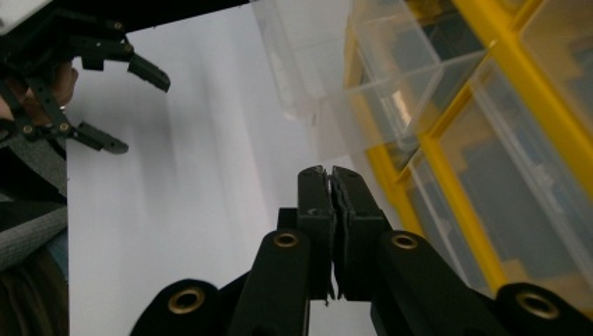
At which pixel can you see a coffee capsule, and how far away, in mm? No coffee capsule in view, so I can't say.
Estimate the depth separation of the surface at (407, 146) relative to the surface at (362, 130). Reply in plain English. The depth gap between the surface at (362, 130) and the farther surface at (407, 146) is 53 mm.
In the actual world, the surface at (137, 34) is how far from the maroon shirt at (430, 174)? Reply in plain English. The camera can't see the maroon shirt from here.
Give the pixel coordinates of the pulled-out drawer. (308, 63)
What's the depth of the surface at (136, 189) in this frame? Reply in plain English. The distance between the lens and the surface at (136, 189) is 349 mm.
